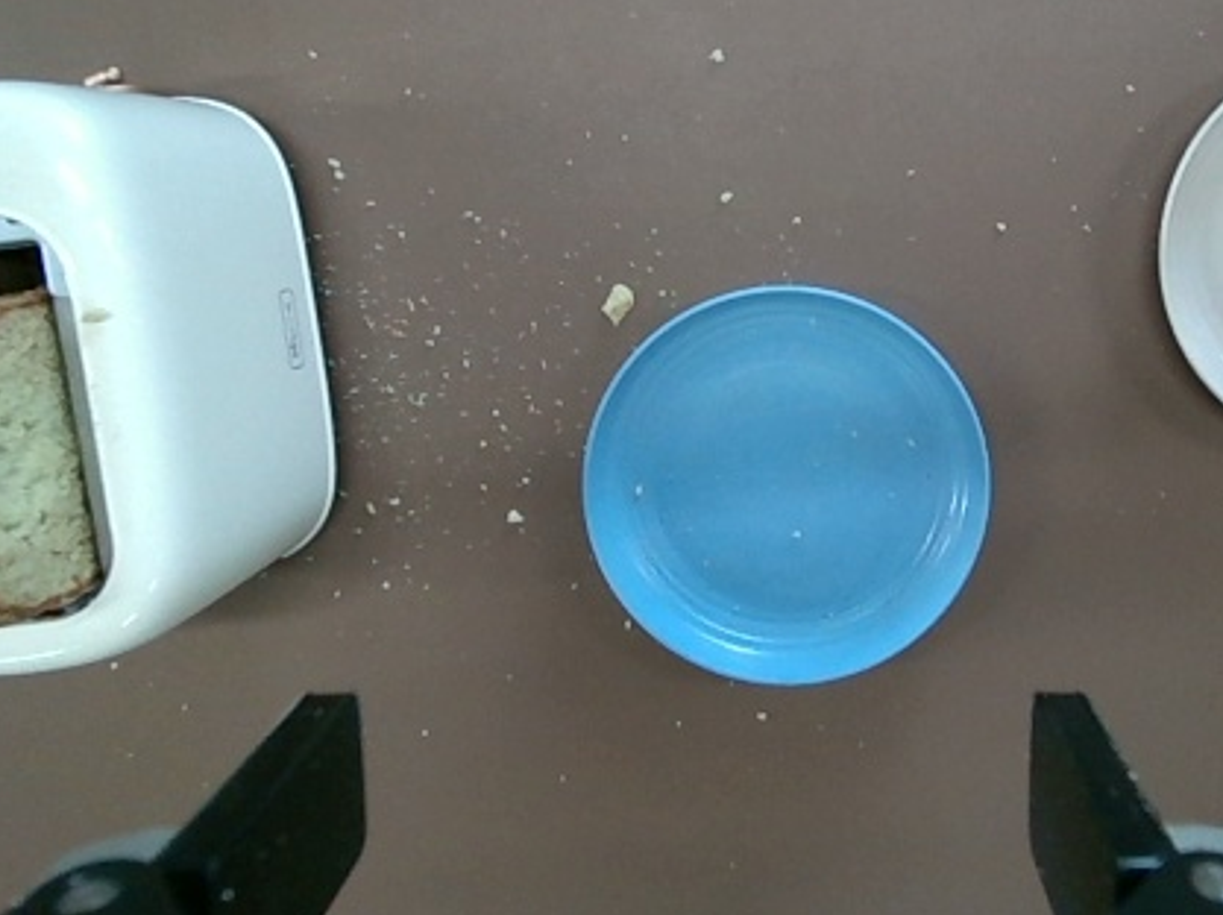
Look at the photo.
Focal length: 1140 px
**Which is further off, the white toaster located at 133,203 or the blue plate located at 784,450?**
blue plate

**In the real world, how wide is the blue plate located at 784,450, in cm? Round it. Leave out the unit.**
20

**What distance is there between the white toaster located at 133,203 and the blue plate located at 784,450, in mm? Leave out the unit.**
307

